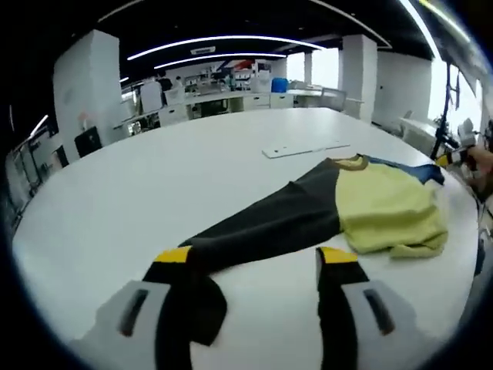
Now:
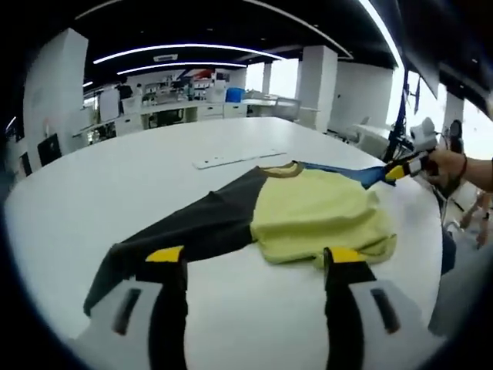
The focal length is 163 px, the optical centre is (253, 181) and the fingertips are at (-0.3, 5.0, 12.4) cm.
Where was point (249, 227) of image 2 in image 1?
[338, 218]
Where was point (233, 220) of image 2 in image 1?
[314, 214]
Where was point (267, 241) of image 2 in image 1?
[354, 232]
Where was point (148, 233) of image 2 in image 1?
[226, 227]
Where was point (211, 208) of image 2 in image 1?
[291, 199]
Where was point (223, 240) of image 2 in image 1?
[308, 233]
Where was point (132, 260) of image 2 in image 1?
[212, 256]
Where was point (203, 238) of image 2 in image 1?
[289, 232]
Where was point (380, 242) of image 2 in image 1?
[436, 237]
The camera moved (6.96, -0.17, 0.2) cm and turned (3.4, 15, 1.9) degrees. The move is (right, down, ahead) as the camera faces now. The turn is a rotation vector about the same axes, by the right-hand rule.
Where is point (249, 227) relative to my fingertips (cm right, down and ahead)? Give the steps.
Same point in image 1: (338, 218)
Lens distortion: too large to triangulate
Estimated depth ≈ 22.9 cm
Right of the camera = (x - centre x) × depth / focal length = (249 - 253) × 22.9 / 163 = -0.6 cm
Down from the camera = (y - centre y) × depth / focal length = (227 - 181) × 22.9 / 163 = 6.5 cm
From the fingertips = (right, down, depth) - fingertips = (-0.6, 6.5, 22.9) - (-0.3, 5.0, 12.4) = (-0.3, 1.5, 10.5) cm
Between the fingers? no
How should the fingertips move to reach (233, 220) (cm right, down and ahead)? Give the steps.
Same point in image 1: (314, 214)
Lens distortion: too large to triangulate
Estimated depth ≈ 24.3 cm
Right of the camera ≈ -3.0 cm
Down from the camera ≈ 6.0 cm
From the fingertips = (right, down, depth) - fingertips = (-3.0, 6.0, 24.3) - (-0.3, 5.0, 12.4) = (-2.7, 1.0, 11.9) cm
Between the fingers? no
